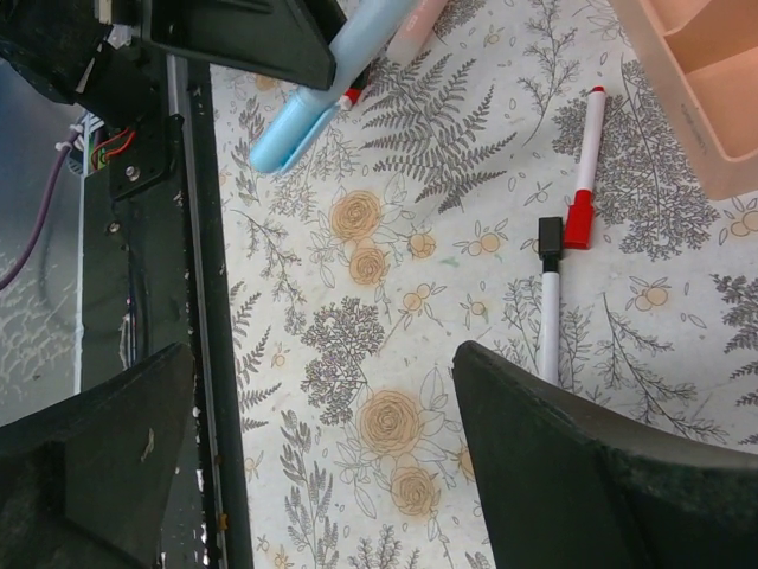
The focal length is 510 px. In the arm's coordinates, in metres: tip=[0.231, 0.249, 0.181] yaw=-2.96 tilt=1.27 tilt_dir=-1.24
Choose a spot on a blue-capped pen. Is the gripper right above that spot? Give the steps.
Blue-capped pen: at (308, 112)
Spot straight below the gripper: (461, 418)
Offset right in the image ≈ -0.015 m
Offset up in the image ≈ 0.105 m
Image right, in the arm's axes = (cos(yaw), sin(yaw)) = (cos(-2.96), sin(-2.96)) = (-0.984, -0.181)
Image up, in the arm's axes = (-sin(yaw), cos(yaw)) = (0.181, -0.984)
Move = offset right * image right + offset up * image up = -0.015 * (-0.984, -0.181) + 0.105 * (0.181, -0.984) = (0.034, -0.101) m
Goal = tip + move = (0.231, 0.249) + (0.034, -0.101) = (0.265, 0.148) m
Distance to move = sqrt(0.034^2 + (-0.101)^2) = 0.107 m
Lined up (within 0.02 m)? 0.107 >= 0.02, so no
